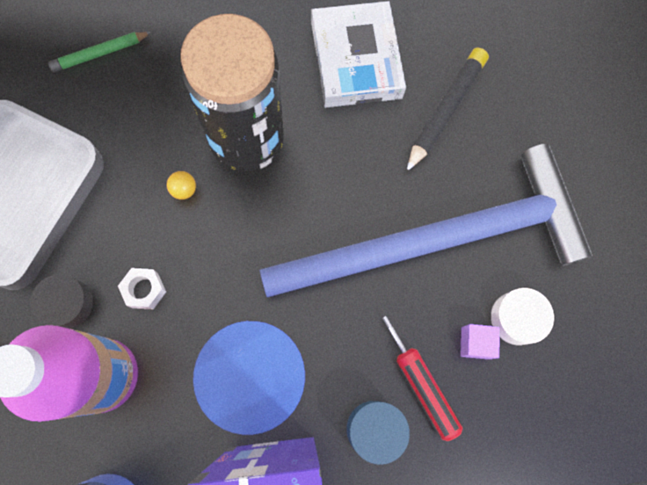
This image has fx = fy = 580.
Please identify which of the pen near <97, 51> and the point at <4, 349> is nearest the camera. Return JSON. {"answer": "point at <4, 349>"}
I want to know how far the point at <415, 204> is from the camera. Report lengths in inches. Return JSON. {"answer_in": 21.5}
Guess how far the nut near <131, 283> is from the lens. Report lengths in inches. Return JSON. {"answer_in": 20.0}
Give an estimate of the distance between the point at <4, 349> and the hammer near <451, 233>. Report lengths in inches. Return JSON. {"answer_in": 13.9}
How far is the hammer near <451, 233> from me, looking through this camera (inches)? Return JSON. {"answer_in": 20.2}
